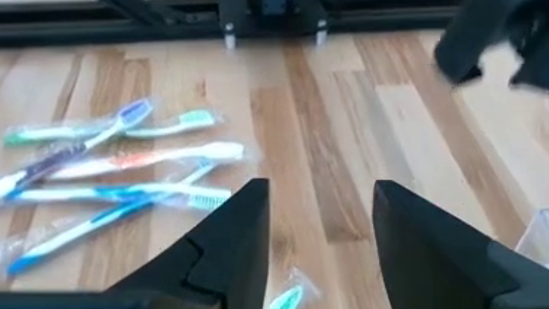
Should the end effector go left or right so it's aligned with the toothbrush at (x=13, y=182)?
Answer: left
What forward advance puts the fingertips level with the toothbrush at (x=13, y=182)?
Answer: 22.8 cm
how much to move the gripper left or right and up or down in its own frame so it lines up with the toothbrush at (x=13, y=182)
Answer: left: 21.8 cm, down: 12.0 cm
